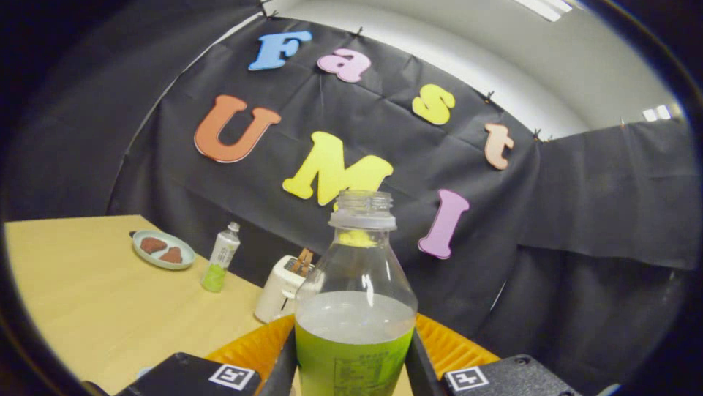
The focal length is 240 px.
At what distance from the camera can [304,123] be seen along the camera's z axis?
85.1 centimetres

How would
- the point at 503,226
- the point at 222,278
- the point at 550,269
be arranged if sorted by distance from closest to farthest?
the point at 222,278 < the point at 550,269 < the point at 503,226

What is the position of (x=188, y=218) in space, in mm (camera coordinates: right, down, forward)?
(-602, 69, 713)

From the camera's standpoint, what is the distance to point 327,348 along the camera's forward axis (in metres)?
0.083

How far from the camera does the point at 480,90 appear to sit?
3.326ft

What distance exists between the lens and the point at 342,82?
2.959ft

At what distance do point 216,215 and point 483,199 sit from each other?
107.0 centimetres

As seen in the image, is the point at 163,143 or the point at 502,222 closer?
the point at 163,143

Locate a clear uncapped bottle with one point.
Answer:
(354, 318)

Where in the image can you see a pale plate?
(163, 249)

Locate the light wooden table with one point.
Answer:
(101,304)

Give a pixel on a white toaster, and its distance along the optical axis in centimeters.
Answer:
[280,288], 47.7 centimeters

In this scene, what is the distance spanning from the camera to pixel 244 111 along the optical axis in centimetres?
80.8

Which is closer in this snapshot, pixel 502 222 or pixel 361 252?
pixel 361 252

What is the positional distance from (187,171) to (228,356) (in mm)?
889

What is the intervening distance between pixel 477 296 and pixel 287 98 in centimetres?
124.3

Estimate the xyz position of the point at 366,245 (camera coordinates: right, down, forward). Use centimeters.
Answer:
(0.7, 2.5, 10.6)

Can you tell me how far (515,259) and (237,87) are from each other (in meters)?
1.502

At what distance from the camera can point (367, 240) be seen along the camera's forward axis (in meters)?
0.107

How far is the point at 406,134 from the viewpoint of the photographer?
911 millimetres

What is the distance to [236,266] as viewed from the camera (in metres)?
0.731
